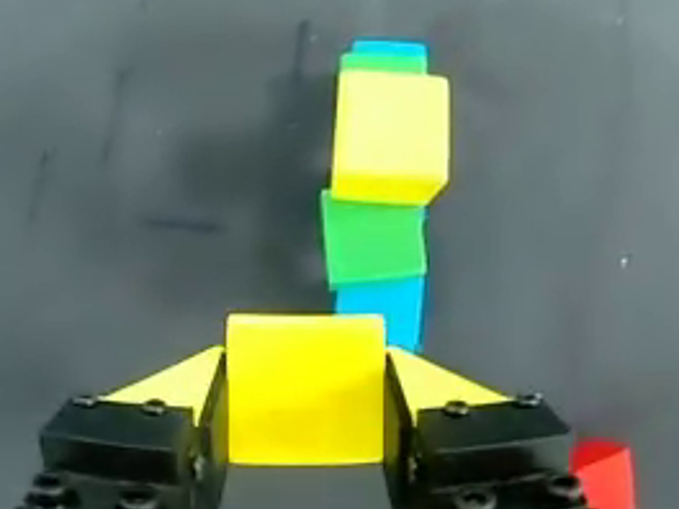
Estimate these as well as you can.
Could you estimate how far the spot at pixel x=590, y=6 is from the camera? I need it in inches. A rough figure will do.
10 inches.
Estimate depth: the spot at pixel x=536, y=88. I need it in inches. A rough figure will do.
9 inches.
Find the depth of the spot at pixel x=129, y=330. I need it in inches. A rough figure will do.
9 inches.
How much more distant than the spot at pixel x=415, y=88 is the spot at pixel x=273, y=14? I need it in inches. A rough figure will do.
4 inches.
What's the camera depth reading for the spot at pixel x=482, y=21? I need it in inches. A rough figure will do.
10 inches.
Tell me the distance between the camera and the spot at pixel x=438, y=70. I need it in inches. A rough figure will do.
9 inches.
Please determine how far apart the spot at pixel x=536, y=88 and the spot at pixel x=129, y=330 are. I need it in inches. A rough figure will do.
9 inches.
